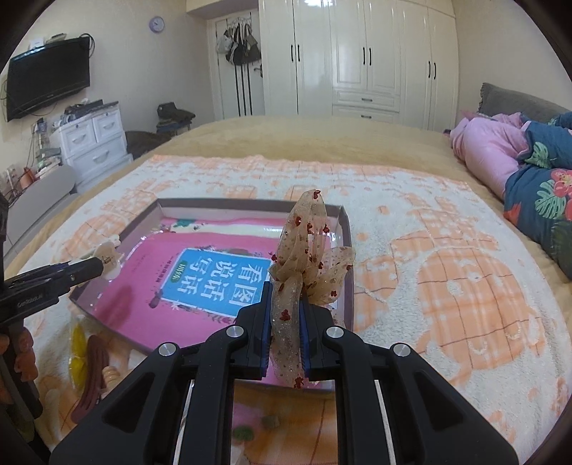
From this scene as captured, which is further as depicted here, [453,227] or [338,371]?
[453,227]

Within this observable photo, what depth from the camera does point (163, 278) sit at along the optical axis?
0.237 meters

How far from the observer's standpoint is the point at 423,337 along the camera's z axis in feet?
0.523

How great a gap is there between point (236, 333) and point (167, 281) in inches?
7.99

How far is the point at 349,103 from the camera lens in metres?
2.099

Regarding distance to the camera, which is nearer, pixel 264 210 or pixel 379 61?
pixel 264 210

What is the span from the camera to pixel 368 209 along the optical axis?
0.335m

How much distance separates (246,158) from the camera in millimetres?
555

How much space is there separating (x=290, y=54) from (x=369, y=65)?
2.910ft

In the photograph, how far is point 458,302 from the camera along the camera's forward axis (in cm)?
18.3

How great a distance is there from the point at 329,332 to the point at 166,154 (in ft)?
2.849

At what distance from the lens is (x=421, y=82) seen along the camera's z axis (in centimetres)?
166.2

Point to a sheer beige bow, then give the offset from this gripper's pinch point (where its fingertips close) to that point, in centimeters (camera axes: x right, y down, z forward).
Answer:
(307,250), offset (1.2, -2.8, -0.5)

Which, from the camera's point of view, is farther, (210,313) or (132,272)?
(132,272)

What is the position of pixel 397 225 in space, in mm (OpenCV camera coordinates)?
(169, -14, 297)

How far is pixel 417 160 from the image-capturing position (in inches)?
23.57

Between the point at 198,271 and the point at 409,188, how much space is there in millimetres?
431

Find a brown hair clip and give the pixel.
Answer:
(91, 379)

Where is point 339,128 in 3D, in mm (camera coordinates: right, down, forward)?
(273, -528, 973)
